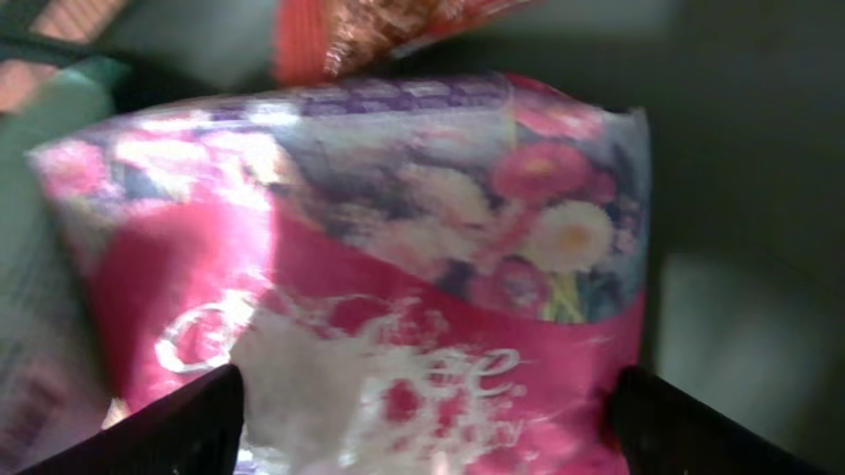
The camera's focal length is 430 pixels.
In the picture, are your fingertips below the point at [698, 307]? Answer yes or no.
yes
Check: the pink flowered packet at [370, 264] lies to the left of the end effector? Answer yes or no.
yes
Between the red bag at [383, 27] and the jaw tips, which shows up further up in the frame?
the red bag at [383, 27]
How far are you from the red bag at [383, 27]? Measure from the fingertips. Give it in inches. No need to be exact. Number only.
3
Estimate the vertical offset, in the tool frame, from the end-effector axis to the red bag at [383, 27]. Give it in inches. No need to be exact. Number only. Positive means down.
-3
